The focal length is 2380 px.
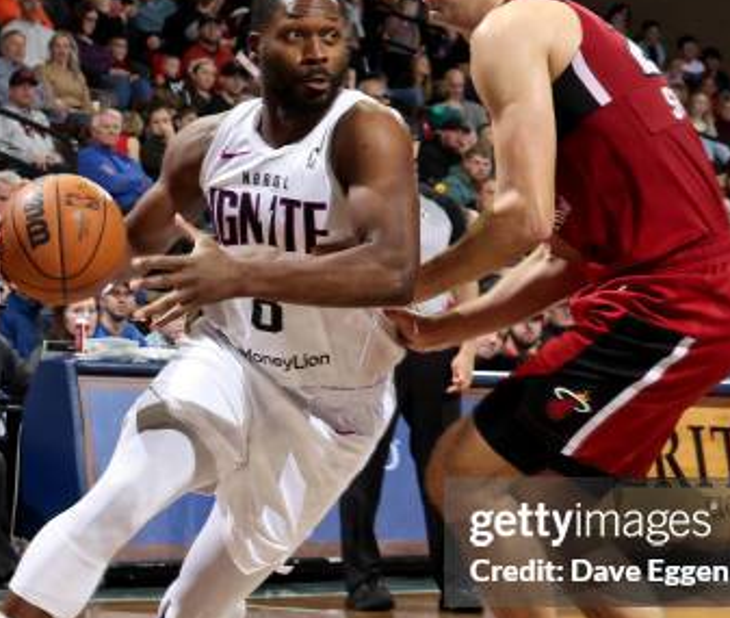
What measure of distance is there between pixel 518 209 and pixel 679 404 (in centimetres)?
67

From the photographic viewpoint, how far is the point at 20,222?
5.89 m

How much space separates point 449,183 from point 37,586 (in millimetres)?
13656

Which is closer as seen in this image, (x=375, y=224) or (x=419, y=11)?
(x=375, y=224)

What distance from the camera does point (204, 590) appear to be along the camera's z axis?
5.91m

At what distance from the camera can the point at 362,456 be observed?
5956 millimetres

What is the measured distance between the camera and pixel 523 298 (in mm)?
5774

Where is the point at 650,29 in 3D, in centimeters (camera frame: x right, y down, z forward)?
(310, -303, 2596)

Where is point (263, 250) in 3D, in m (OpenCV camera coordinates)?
(-0.24, -0.14, 5.61)

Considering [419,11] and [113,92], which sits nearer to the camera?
[113,92]

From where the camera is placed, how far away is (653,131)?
5423 millimetres

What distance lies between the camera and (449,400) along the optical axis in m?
10.8

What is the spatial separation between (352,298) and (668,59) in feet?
74.8

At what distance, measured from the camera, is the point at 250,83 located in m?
19.8

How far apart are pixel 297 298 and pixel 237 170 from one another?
751 millimetres

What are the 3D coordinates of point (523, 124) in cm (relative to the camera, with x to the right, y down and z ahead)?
(34, -40, 519)

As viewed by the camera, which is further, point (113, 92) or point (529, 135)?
point (113, 92)

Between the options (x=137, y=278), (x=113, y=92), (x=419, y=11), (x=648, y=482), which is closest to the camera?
(x=137, y=278)

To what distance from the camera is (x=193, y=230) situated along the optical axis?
5.29 metres

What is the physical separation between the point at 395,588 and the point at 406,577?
32.5 inches

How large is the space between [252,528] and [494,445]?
0.78m

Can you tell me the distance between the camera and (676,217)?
5420 mm

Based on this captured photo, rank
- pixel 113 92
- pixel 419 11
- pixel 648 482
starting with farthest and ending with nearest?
pixel 419 11
pixel 113 92
pixel 648 482
